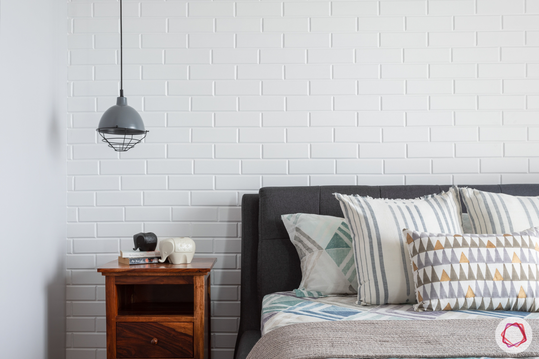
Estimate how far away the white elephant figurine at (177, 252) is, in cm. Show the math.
Edges: (159, 250), (195, 250)
Actual size ≈ 15.9 cm
Size in the image = 195 − 159 = 36 px
Focal length ≈ 360 px
Distance = focal length × actual size ÷ size in the image = 360 × 15.9 ÷ 36 = 159.0 cm
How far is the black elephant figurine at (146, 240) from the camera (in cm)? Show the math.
Edges: (133, 241), (157, 241)
Actual size ≈ 10.9 cm
Size in the image = 157 − 133 = 24 px
Distance = focal length × actual size ÷ size in the image = 360 × 10.9 ÷ 24 = 163.5 cm
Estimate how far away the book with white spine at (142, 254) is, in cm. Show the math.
Edges: (120, 254), (160, 253)
Actual size ≈ 18.0 cm
Size in the image = √((160 − 120)² + (254 − 253)²) = 40 px
Distance = focal length × actual size ÷ size in the image = 360 × 18.0 ÷ 40 = 162.0 cm
